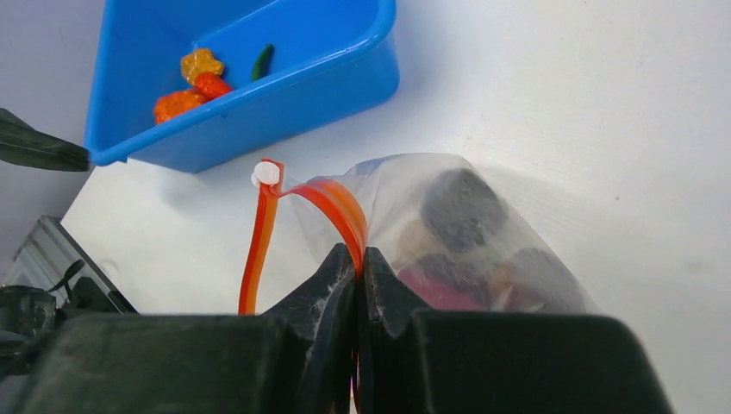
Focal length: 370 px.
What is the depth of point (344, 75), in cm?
36.1
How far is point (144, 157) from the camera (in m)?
0.442
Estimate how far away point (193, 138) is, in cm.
41.9
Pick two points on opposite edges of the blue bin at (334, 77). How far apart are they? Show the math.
Real size: about 37.4 cm
Opposite edges: (92, 86), (396, 86)
Apparent size = 396 - 92 = 304 px
